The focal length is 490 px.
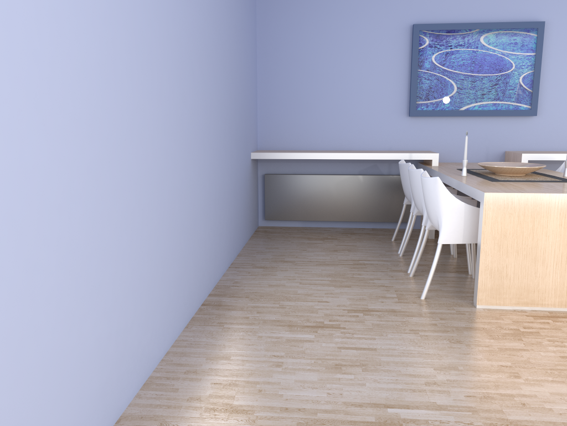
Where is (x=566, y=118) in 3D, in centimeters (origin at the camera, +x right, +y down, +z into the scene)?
(287, -96, 497)

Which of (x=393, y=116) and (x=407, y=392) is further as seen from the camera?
(x=393, y=116)

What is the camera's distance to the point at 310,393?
2.07m

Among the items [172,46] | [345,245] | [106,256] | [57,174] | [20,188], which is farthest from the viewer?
[345,245]

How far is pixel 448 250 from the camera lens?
4.41 metres

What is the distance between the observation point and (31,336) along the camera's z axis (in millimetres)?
1338

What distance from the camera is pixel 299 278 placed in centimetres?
361

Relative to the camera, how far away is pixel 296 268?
12.7ft

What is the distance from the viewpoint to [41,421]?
1391mm

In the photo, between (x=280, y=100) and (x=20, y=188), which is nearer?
(x=20, y=188)

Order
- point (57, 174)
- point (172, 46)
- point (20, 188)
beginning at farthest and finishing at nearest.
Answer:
point (172, 46)
point (57, 174)
point (20, 188)

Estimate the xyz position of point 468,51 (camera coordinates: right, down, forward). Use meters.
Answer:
(1.84, -1.60, 4.89)

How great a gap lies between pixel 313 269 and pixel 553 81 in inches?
127

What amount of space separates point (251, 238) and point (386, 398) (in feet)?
9.86

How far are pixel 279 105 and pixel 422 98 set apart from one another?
1482 mm

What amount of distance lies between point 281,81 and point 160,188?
3174 millimetres

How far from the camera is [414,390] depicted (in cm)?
210

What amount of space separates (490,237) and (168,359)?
77.5 inches

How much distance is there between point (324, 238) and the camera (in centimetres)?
487

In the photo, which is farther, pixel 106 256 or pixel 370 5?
pixel 370 5

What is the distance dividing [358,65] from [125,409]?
162 inches

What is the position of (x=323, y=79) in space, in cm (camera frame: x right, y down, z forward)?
(41, -140, 514)

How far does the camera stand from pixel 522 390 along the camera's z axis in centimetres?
210
